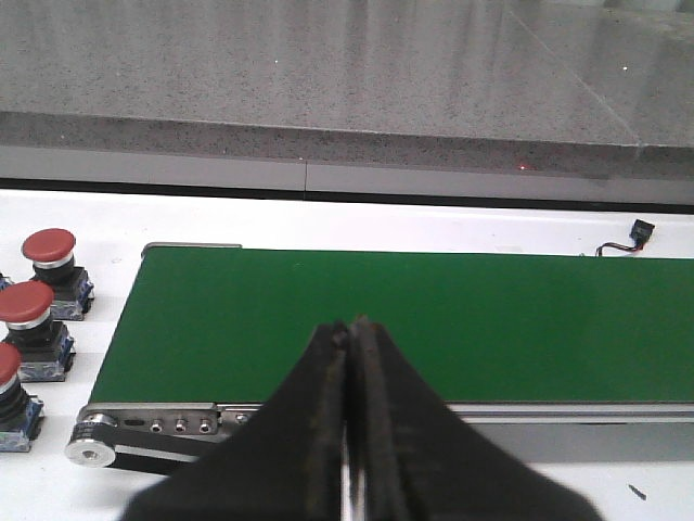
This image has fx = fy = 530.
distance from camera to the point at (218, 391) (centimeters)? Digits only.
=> 33.3
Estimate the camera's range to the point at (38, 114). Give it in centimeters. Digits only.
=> 54.5
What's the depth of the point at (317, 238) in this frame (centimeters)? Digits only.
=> 57.4
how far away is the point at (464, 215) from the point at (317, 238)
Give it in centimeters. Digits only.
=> 18.3
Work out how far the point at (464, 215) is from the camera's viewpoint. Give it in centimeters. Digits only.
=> 63.2
